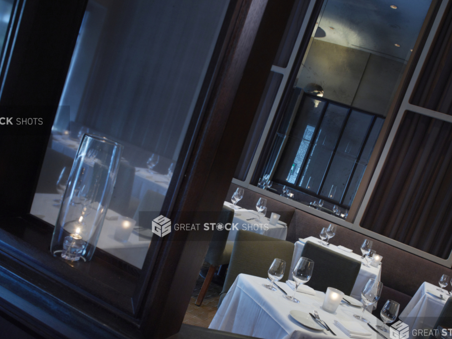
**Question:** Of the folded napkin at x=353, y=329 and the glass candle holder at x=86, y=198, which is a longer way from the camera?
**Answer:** folded napkin

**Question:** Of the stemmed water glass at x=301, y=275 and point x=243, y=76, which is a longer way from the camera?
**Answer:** stemmed water glass at x=301, y=275

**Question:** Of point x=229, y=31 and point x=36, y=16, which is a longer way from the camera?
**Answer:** point x=36, y=16

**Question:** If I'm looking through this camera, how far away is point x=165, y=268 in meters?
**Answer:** 1.20

